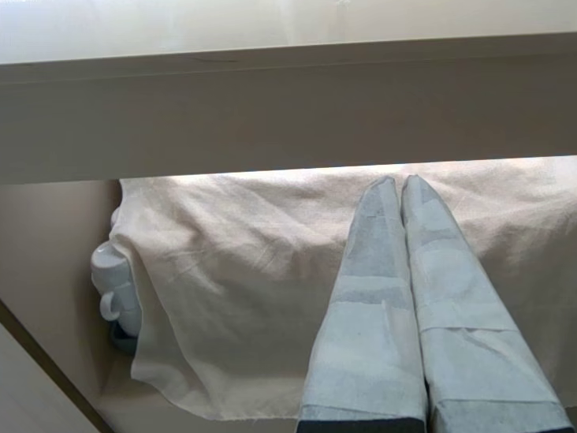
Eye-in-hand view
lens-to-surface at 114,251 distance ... 27 inches
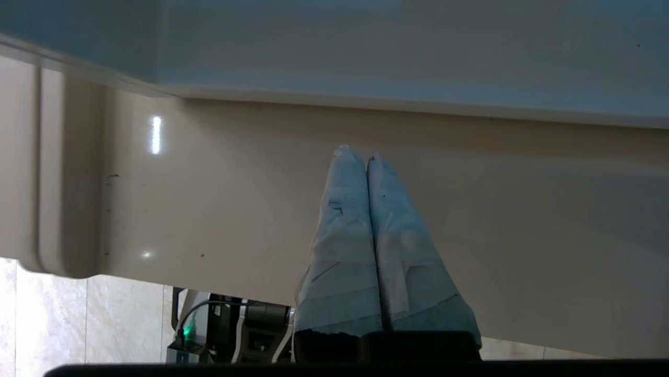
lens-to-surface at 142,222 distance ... 9 inches
